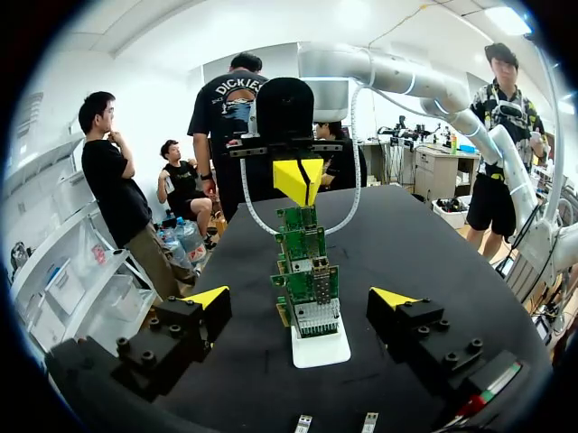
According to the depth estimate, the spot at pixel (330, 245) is 0.448 m from the camera.
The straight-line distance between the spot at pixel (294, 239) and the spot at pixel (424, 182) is 2.106 m.
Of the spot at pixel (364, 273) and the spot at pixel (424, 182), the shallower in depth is the spot at pixel (364, 273).
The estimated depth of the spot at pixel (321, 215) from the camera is 0.590 m.
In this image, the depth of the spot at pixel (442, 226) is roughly 0.427 m.
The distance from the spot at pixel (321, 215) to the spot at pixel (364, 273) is 0.276 m.
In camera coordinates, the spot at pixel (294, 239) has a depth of 0.242 m.
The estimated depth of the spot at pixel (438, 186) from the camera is 1.611 m.
